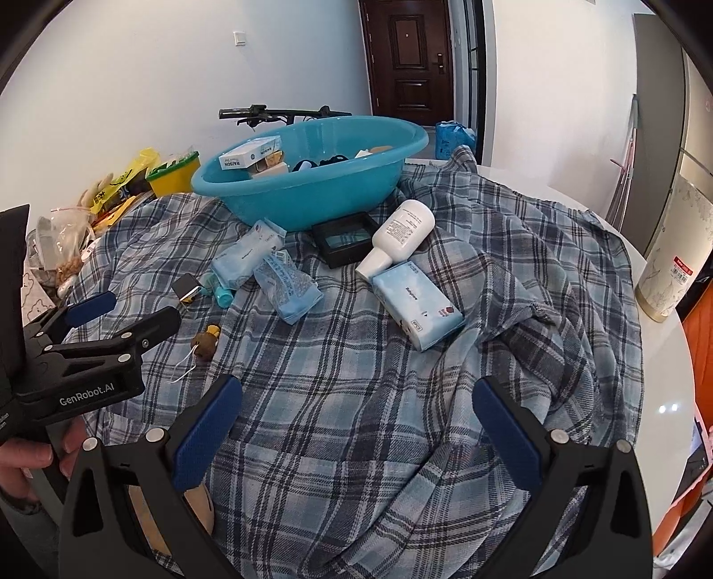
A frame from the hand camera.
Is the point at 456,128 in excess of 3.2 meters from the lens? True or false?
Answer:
False.
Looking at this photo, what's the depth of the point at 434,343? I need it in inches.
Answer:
Roughly 7.6 inches.
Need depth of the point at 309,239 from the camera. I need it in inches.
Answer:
Roughly 12.4 inches.
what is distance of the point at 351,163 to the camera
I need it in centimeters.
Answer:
Roughly 23.8 centimeters.
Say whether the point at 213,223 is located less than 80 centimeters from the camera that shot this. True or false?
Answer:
True.
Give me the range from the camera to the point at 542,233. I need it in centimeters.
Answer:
Roughly 28.5 centimeters.
